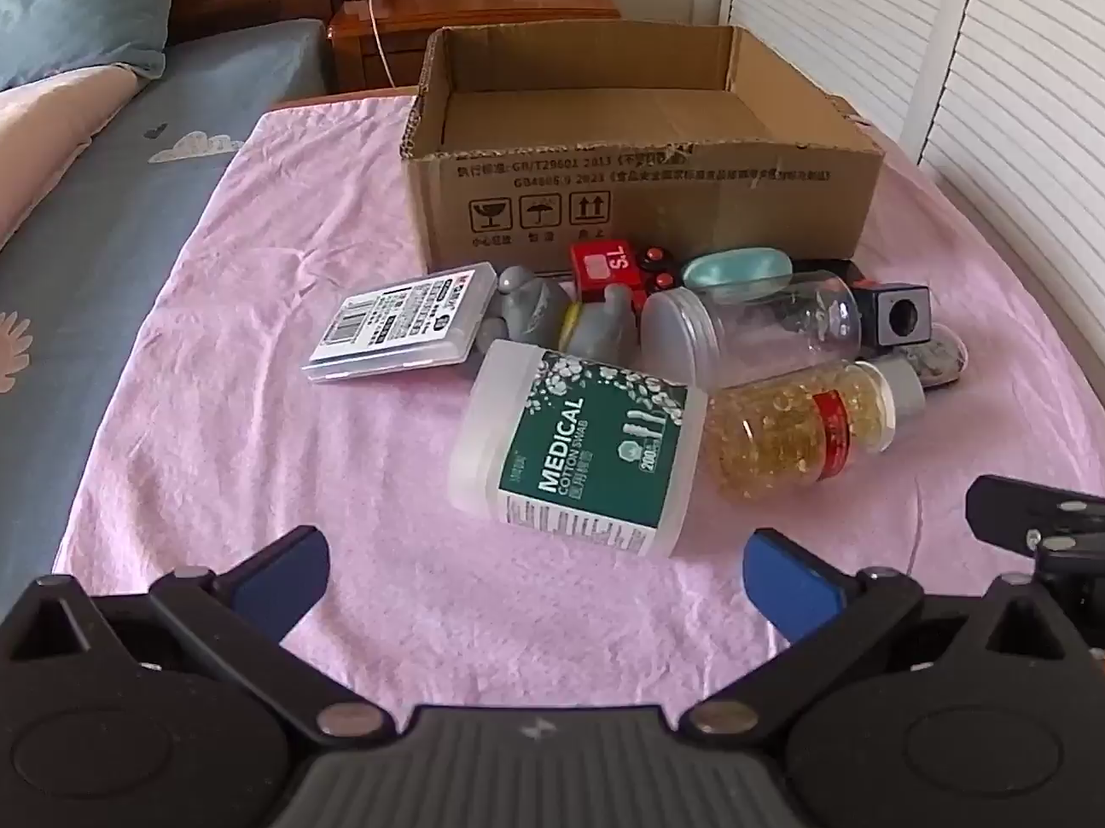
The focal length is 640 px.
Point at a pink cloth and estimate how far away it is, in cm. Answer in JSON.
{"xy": [247, 355], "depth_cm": 30.0}
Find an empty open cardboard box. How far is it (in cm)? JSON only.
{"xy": [654, 203], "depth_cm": 30.2}
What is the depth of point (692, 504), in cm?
24.3
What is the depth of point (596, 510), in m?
0.203
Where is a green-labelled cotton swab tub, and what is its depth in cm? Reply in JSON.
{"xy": [582, 456], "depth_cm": 20.9}
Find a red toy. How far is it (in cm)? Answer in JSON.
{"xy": [607, 266], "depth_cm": 30.0}
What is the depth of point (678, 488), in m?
0.203
